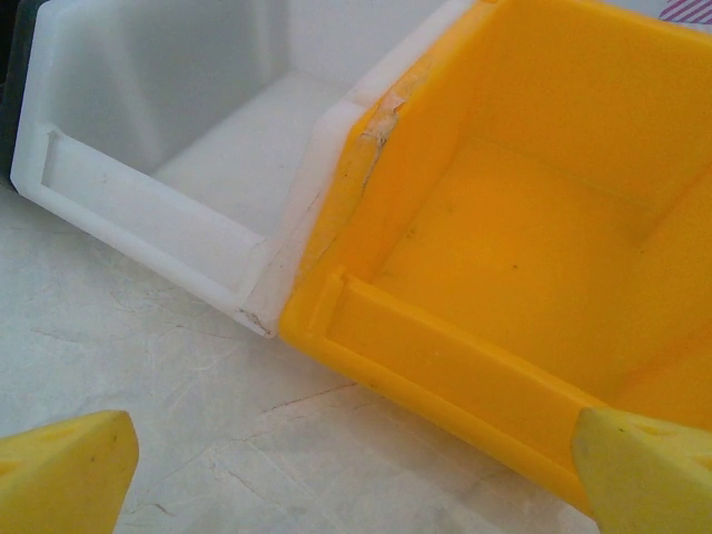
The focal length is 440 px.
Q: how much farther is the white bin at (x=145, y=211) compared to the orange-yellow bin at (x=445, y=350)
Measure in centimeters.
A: Approximately 2.6 cm.
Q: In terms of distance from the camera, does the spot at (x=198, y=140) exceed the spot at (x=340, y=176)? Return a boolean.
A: True
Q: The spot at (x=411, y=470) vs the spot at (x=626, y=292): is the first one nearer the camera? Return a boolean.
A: True
